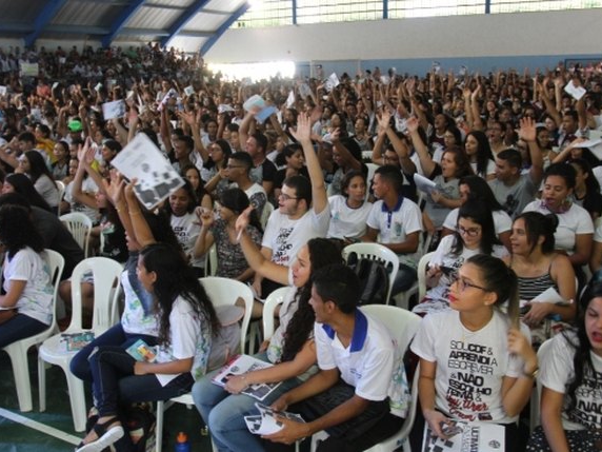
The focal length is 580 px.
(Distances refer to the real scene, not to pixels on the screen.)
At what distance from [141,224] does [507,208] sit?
2.72 m

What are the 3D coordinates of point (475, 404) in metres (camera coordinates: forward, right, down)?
(2.19, 0.66, 0.67)

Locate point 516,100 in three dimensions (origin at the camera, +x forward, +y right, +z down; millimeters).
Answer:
(9037, 3345, -1947)

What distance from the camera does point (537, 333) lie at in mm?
2643

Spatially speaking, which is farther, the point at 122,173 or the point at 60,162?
the point at 60,162

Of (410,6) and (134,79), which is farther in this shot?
(410,6)

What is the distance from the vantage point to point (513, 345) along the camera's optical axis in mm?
2085

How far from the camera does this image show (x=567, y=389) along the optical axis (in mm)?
2059

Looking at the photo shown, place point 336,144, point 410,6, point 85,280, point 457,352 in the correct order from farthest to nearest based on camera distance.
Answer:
point 410,6, point 336,144, point 85,280, point 457,352

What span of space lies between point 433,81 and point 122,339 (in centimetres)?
1092

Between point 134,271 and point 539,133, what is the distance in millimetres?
4125

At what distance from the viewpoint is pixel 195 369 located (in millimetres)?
2614

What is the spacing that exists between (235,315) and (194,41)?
2571 cm

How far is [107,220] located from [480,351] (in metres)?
2.70

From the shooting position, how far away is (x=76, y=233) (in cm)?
471

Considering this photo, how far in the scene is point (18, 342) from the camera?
319cm

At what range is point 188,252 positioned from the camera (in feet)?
12.9

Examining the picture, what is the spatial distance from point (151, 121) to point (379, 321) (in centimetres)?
616

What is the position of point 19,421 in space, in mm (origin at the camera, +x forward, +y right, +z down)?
(3120, -1526, 1061)

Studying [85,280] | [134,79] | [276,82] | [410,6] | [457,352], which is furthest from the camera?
[410,6]

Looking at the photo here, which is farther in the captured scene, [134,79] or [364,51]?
[364,51]

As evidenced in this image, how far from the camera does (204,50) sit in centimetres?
2720

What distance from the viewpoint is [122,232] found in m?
3.78
